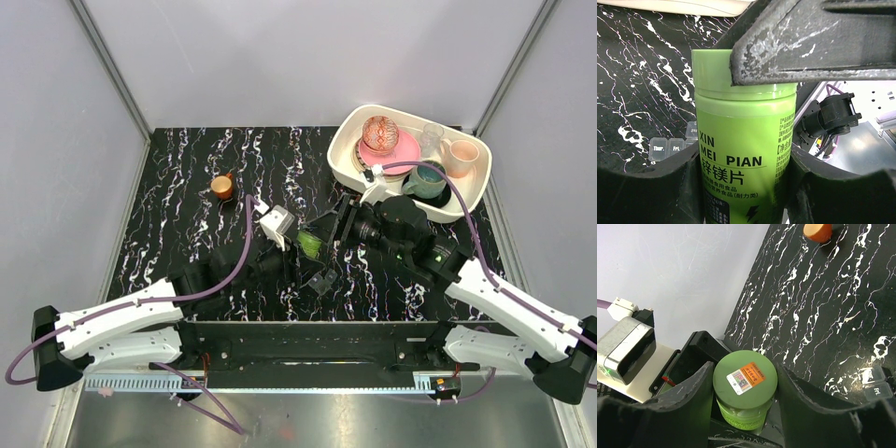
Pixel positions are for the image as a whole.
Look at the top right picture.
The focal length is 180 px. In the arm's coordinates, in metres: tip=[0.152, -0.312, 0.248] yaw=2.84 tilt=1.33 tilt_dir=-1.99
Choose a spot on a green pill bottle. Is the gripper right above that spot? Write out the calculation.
Green pill bottle: at (743, 140)
Going straight down, the gripper lands at: (744, 137)
Error right in the picture ≈ -0.031 m
Error up in the picture ≈ -0.024 m
Picture right, in the arm's axes = (cos(yaw), sin(yaw)) = (cos(2.84), sin(2.84)) = (-0.955, 0.297)
Picture up, in the arm's axes = (-sin(yaw), cos(yaw)) = (-0.297, -0.955)
Move = error right * picture right + error up * picture up = -0.031 * (-0.955, 0.297) + (-0.024) * (-0.297, -0.955) = (0.037, 0.014) m
Goal = tip + move = (0.152, -0.312) + (0.037, 0.014) = (0.189, -0.298) m
Length of the move = sqrt(0.037^2 + 0.014^2) = 0.040 m
Lined up (within 0.02 m)? 0.040 >= 0.02, so no
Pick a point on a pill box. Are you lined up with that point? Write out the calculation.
Pill box: at (674, 146)
Going straight down, the gripper lands at: (744, 137)
Error right in the picture ≈ -0.037 m
Error up in the picture ≈ 0.036 m, after correcting for the viewing angle (in raw pixels, the point is below the landing spot)
Picture right, in the arm's axes = (cos(yaw), sin(yaw)) = (cos(2.84), sin(2.84)) = (-0.955, 0.297)
Picture up, in the arm's axes = (-sin(yaw), cos(yaw)) = (-0.297, -0.955)
Move = error right * picture right + error up * picture up = -0.037 * (-0.955, 0.297) + 0.036 * (-0.297, -0.955) = (0.025, -0.045) m
Goal = tip + move = (0.152, -0.312) + (0.025, -0.045) = (0.177, -0.357) m
Length of the move = sqrt(0.025^2 + (-0.045)^2) = 0.051 m
Lined up (within 0.02 m)? 0.051 >= 0.02, so no
